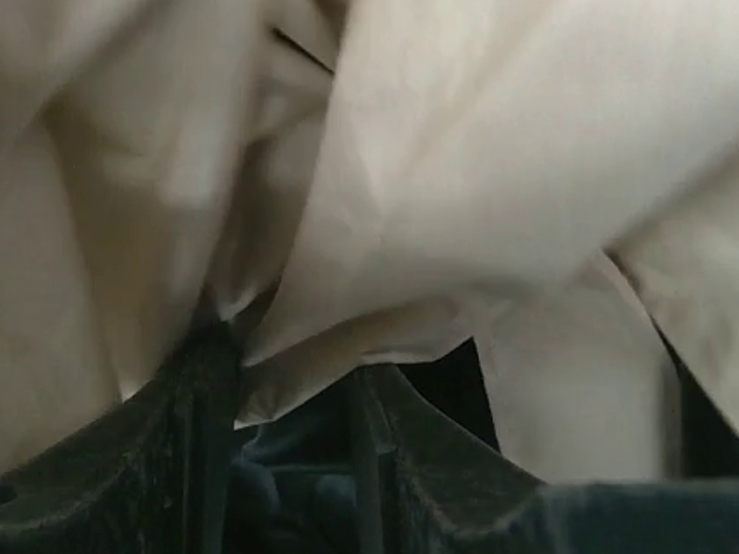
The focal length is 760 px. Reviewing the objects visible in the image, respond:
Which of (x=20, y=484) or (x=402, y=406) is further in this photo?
(x=402, y=406)

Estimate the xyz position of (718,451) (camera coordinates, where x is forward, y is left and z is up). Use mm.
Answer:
(134, -59, -30)

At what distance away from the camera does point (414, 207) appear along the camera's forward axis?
0.407 ft

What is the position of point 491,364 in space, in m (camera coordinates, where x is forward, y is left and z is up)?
(0.141, -0.022, -0.016)

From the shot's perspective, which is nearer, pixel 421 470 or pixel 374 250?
pixel 421 470

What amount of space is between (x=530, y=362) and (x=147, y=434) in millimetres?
73

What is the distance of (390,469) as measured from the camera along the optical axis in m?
0.084

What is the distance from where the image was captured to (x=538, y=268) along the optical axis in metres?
0.127

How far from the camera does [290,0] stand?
133mm

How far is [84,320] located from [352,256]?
4.9 cm

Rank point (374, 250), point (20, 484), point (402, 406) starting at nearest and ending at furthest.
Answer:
point (20, 484) → point (402, 406) → point (374, 250)

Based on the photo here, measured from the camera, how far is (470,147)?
0.120 m

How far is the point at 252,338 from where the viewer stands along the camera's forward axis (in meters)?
0.142

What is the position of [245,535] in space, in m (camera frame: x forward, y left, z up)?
(0.167, 0.028, -0.057)

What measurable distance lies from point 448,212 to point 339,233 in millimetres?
19

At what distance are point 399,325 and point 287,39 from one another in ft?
0.185

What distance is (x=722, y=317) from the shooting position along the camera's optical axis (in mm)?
126

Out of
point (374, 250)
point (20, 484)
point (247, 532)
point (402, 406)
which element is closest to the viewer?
point (20, 484)

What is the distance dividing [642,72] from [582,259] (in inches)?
1.21

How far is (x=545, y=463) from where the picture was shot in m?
0.141

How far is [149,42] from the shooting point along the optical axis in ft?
0.423

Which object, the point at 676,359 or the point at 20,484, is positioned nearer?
the point at 20,484

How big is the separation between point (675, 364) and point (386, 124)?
6.5cm
